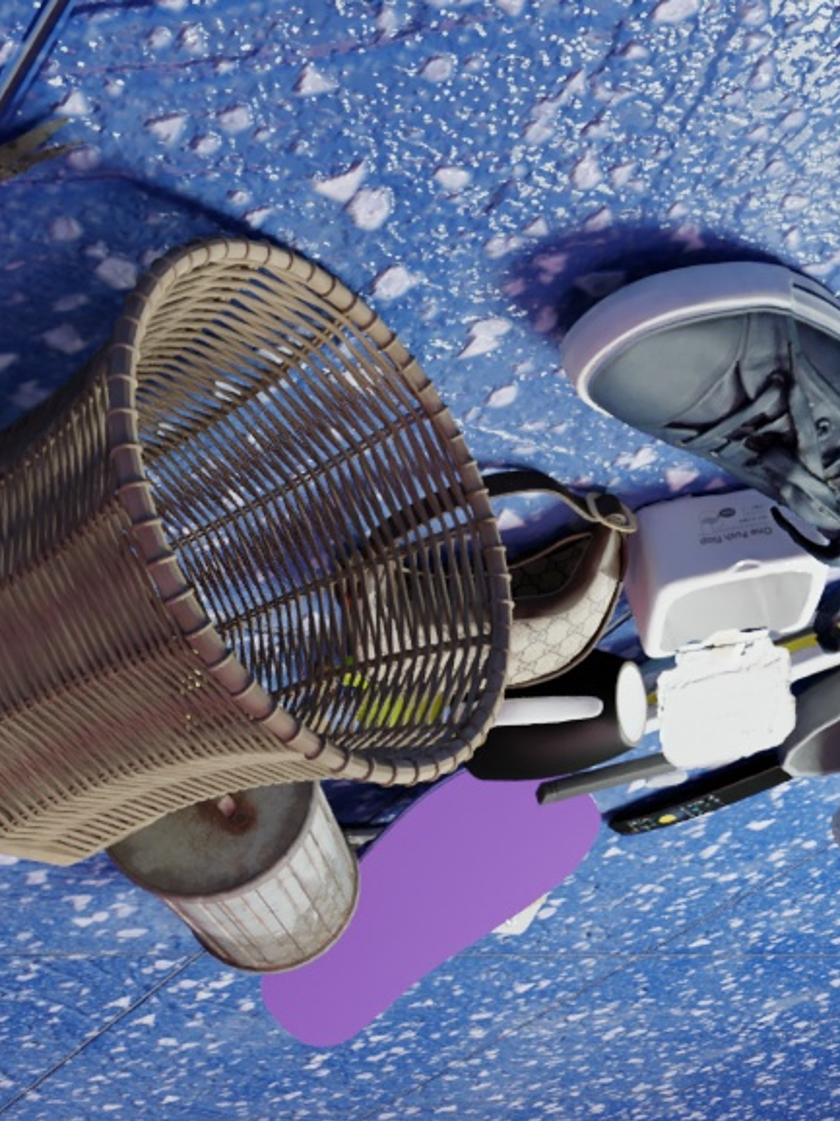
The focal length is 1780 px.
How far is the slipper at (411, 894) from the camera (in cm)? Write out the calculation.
Opposite edges: (278, 1024), (588, 798)
Real size across the view ≈ 27.1 cm
Apparent size = √((588 - 278)² + (1024 - 798)²) = 384 px
Depth = focal length · real size / apparent size = 1780 · 27.1 / 384 = 125.6 cm
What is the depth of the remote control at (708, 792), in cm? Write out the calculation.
Opposite edges: (609, 828), (781, 765)
Real size across the view ≈ 14.3 cm
Apparent size = √((781 - 609)² + (828 - 765)²) = 183 px
Depth = focal length · real size / apparent size = 1780 · 14.3 / 183 = 139.1 cm
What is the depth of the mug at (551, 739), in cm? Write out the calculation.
Opposite edges: (465, 767), (643, 678)
Real size across the view ≈ 11.7 cm
Apparent size = √((643 - 465)² + (767 - 678)²) = 199 px
Depth = focal length · real size / apparent size = 1780 · 11.7 / 199 = 104.7 cm
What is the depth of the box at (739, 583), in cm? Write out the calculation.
Opposite edges: (627, 573), (829, 573)
Real size across the view ≈ 11.9 cm
Apparent size = 829 - 627 = 202 px
Depth = focal length · real size / apparent size = 1780 · 11.9 / 202 = 104.9 cm
